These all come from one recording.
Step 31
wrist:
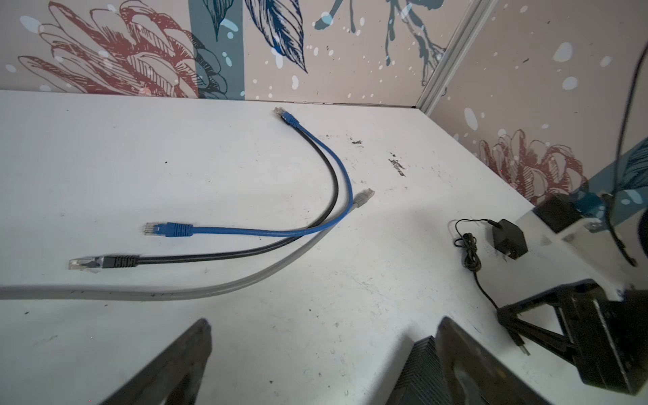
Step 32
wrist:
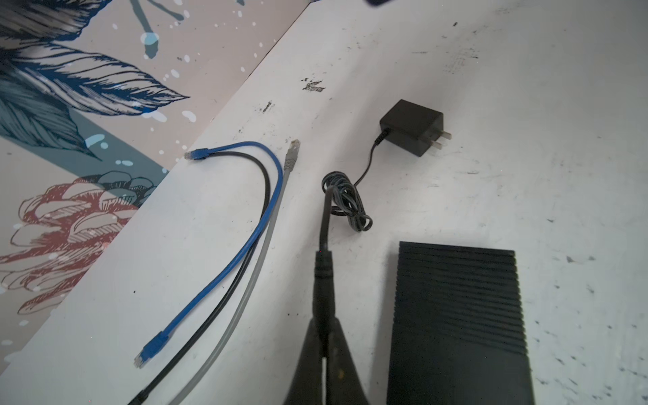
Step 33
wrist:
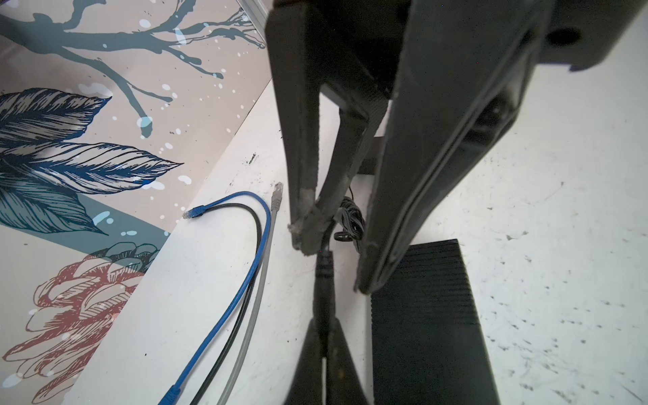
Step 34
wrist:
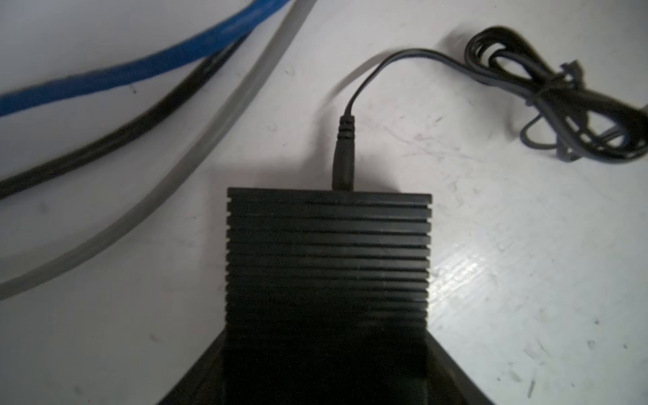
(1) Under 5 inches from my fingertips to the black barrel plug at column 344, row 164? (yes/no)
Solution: yes
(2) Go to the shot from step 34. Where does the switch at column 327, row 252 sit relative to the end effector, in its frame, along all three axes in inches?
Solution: That's 0.1 inches right, 1.6 inches up and 0.2 inches back.
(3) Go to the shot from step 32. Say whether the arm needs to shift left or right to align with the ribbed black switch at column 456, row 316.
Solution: From what I can see, right.
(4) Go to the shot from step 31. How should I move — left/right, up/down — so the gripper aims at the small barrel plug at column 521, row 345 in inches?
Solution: Just 9.1 inches right and 6.7 inches down.
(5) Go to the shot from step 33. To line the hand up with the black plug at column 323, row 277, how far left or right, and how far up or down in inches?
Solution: 0.0 inches right and 1.0 inches up to line up with the black plug at column 323, row 277.
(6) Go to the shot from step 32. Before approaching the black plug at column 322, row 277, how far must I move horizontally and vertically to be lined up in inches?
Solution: That's 0.0 inches right and 1.1 inches up.
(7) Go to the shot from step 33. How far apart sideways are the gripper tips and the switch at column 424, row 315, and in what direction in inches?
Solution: 2.6 inches right.
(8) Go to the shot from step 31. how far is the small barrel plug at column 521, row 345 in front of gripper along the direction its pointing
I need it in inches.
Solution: That'd be 3.8 inches.
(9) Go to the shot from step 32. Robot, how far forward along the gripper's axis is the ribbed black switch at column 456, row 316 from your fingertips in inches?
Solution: 1.0 inches in the pointing direction.
